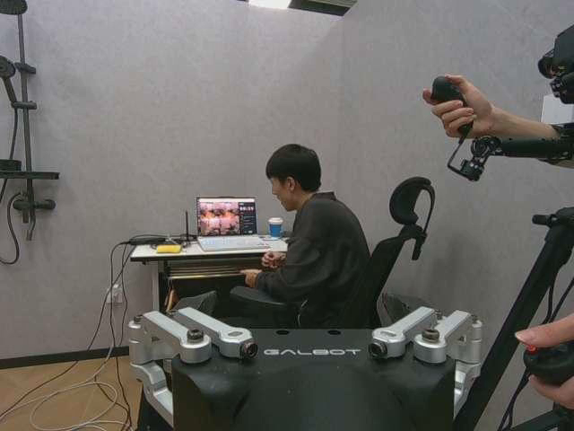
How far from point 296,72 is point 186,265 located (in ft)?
4.612

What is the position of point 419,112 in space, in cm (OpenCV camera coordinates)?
(61.1, -47.2, 157.7)

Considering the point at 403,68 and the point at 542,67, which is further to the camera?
the point at 403,68

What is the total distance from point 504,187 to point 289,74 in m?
1.531

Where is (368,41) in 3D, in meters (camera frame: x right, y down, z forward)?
(0.482, -1.003, 1.995)

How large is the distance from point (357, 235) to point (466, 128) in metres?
0.660

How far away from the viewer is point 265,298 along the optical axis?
3.904ft

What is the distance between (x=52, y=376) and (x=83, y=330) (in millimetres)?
273

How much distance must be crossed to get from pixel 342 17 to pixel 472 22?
1136mm

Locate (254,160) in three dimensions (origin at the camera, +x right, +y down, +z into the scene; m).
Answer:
(-0.189, -0.366, 2.255)

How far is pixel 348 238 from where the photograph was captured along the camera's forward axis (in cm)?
124.9

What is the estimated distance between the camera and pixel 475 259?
1282mm

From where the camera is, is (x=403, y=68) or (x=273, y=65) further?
(x=273, y=65)

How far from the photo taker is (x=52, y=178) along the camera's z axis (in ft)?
6.150

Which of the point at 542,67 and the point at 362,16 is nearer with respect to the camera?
the point at 542,67

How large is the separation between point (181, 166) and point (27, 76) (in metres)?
0.915

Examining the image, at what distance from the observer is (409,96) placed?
64.54 inches

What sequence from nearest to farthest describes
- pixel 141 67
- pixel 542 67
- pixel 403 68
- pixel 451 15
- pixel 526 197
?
pixel 542 67 < pixel 526 197 < pixel 451 15 < pixel 403 68 < pixel 141 67

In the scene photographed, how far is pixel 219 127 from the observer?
2172 mm

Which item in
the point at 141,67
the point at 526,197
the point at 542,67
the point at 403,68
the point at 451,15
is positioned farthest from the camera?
the point at 141,67

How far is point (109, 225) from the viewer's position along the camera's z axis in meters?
2.064

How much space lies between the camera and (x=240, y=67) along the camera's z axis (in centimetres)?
216.6

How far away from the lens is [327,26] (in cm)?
228.7
